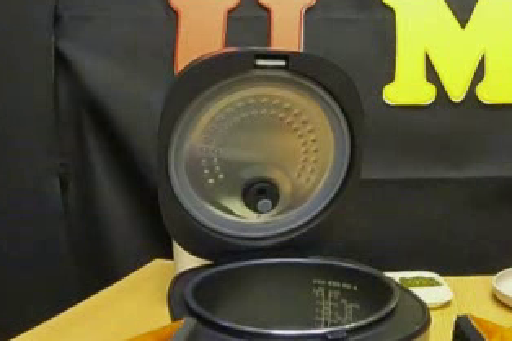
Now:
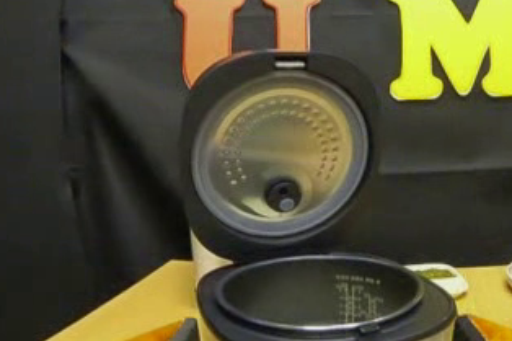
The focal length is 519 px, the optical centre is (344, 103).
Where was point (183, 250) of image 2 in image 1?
[166, 249]
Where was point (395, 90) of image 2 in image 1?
[387, 95]
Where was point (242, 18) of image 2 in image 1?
[235, 18]
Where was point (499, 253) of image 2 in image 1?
[488, 262]
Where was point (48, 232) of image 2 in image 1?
[34, 227]
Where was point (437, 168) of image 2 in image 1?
[428, 175]
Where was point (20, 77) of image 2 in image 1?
[12, 71]
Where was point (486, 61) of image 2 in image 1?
[481, 67]
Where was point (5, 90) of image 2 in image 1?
out of view
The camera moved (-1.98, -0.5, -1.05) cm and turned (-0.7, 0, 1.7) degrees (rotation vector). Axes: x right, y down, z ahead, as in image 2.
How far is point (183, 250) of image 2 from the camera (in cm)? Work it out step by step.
In image 1: (166, 249)
Lens distortion: too large to triangulate
Depth ≈ 106.9 cm
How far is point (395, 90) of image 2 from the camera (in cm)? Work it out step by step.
In image 1: (387, 95)
Lens distortion: small
With the camera's turn undone = (387, 95) rotated by (0.7, 0, -1.7) degrees = (387, 87)
Parallax in x = 387 - 395 = -8 px, too small to triangulate
Depth ≈ 110.9 cm
